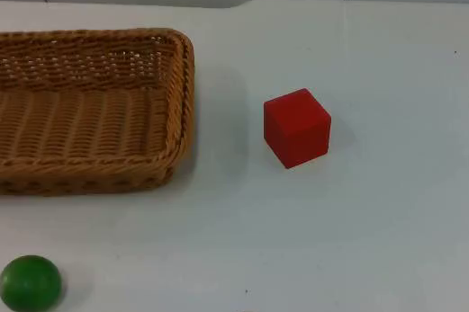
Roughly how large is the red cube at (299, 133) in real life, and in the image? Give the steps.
Actual size ≈ 6.5 cm
Edge pixels: (286, 95), (309, 160)
Apparent size = √((309 − 286)² + (160 − 95)²) = 69 px
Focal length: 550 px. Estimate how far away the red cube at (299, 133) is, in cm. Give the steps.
Distance = focal length × actual size / apparent size = 550 × 6.5 / 69 = 51.8 cm
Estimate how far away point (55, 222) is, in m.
0.47
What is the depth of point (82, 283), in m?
0.44
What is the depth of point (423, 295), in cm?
43.9
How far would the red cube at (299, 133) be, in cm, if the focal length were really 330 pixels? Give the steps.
Distance = focal length × actual size / apparent size = 330 × 6.5 / 69 = 31.1 cm
